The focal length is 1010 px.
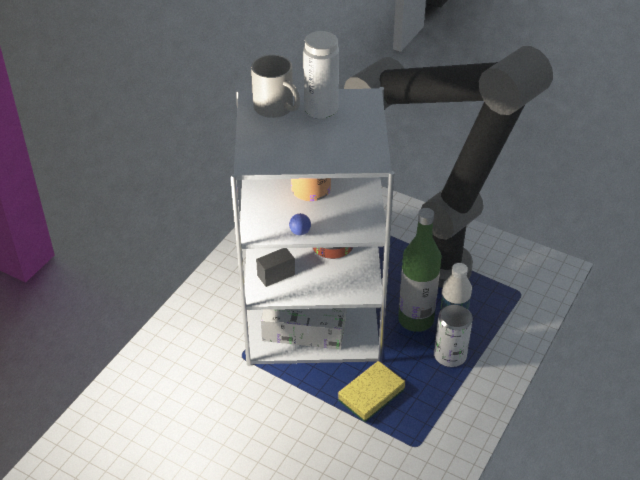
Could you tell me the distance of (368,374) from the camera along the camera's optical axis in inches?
78.69

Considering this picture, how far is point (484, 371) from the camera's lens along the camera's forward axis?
2038 millimetres

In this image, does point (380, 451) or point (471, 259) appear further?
point (471, 259)

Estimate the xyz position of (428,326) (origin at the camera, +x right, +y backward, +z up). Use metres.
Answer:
(0.226, -2.113, -0.181)

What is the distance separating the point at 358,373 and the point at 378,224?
348 millimetres

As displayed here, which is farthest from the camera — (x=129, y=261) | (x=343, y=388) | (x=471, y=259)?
(x=129, y=261)

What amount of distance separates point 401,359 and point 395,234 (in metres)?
0.368

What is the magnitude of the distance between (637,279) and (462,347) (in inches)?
64.28

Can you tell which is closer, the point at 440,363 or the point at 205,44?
the point at 440,363

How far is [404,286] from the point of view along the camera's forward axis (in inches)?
80.45

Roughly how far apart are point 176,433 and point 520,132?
2.464m

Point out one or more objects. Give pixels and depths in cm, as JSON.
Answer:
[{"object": "sponge", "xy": [371, 391], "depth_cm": 196.9}, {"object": "mug", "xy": [273, 86], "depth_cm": 176.9}]

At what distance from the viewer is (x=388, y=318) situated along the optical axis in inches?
84.20

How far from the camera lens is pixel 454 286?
200.8 cm

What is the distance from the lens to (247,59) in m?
4.374

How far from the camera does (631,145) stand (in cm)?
394.5

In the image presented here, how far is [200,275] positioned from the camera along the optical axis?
2.232m

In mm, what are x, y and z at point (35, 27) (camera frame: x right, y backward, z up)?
(-1282, -4560, 957)
